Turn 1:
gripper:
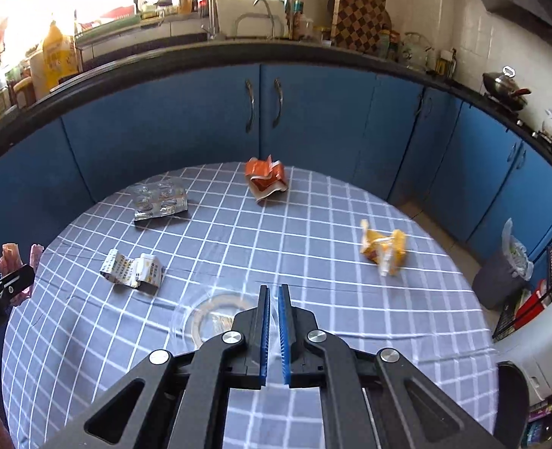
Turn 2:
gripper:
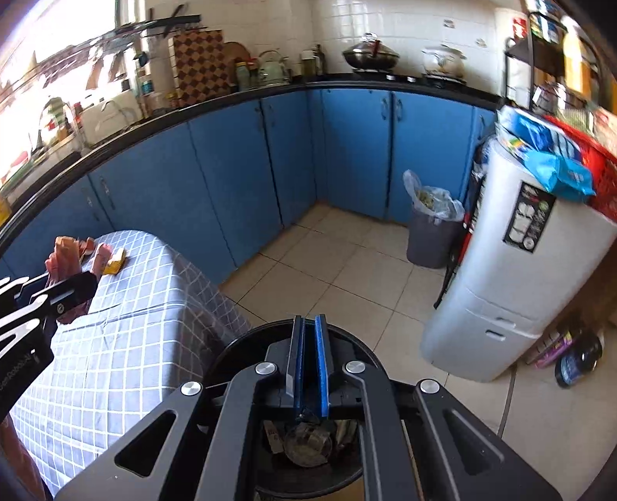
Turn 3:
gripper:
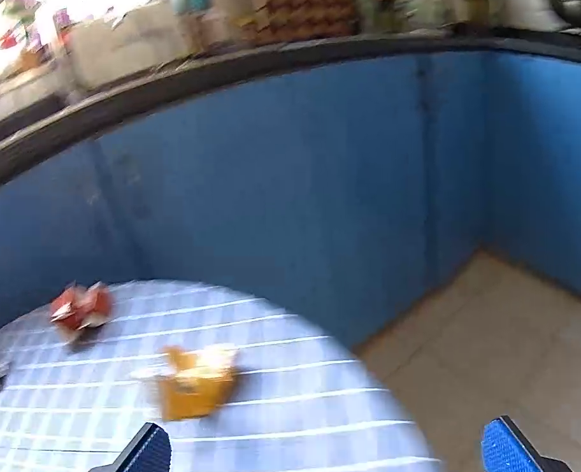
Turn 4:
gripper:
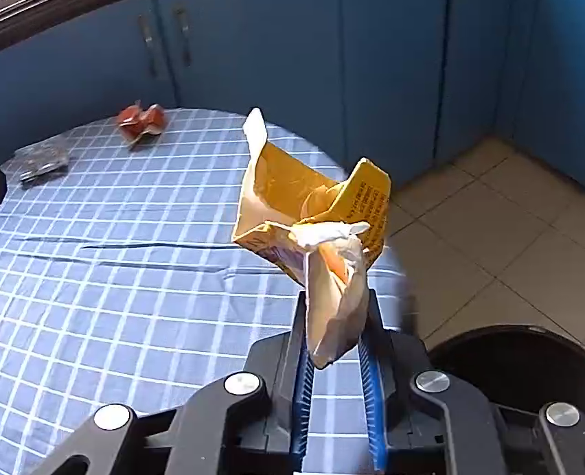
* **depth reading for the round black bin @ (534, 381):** 350 millimetres
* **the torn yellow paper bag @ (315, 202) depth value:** 122 millimetres
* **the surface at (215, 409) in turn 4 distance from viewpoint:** 72 millimetres
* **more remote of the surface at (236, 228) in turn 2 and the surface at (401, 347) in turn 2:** the surface at (236, 228) in turn 2
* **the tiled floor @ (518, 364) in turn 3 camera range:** 874 millimetres
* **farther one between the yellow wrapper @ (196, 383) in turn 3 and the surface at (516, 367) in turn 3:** the surface at (516, 367) in turn 3
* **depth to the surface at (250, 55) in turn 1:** 348 millimetres
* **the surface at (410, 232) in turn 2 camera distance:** 1032 millimetres
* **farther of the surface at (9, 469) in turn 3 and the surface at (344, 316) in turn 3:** the surface at (344, 316) in turn 3
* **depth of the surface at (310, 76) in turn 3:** 660 millimetres
